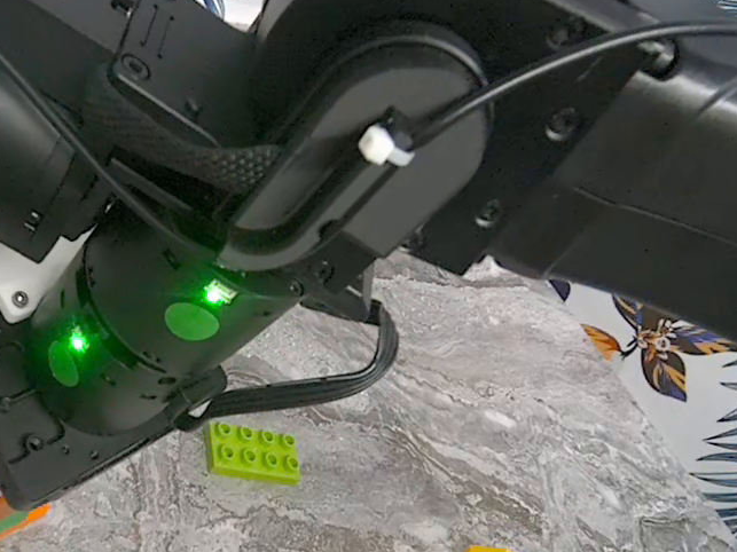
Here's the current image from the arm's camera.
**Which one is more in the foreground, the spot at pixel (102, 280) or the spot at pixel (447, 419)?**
The spot at pixel (102, 280) is the nearer one.

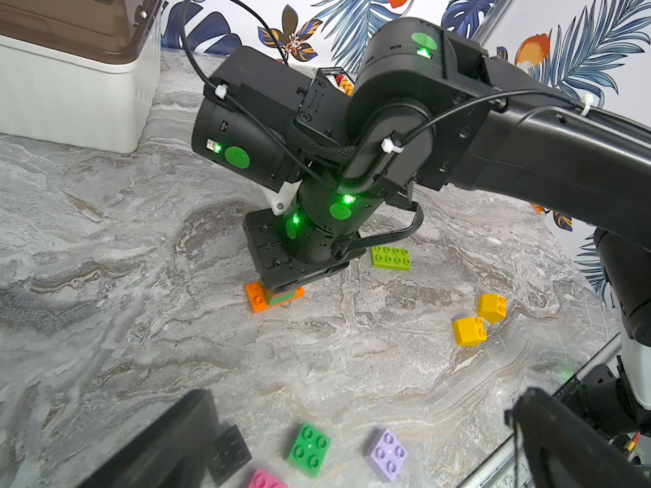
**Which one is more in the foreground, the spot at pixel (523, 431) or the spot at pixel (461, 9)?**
The spot at pixel (523, 431) is the nearer one.

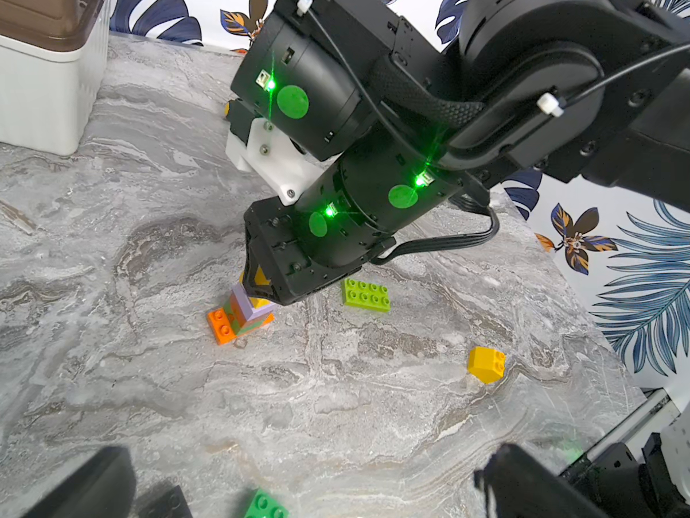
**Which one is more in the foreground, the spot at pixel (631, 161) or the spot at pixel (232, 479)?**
The spot at pixel (631, 161) is the nearer one.

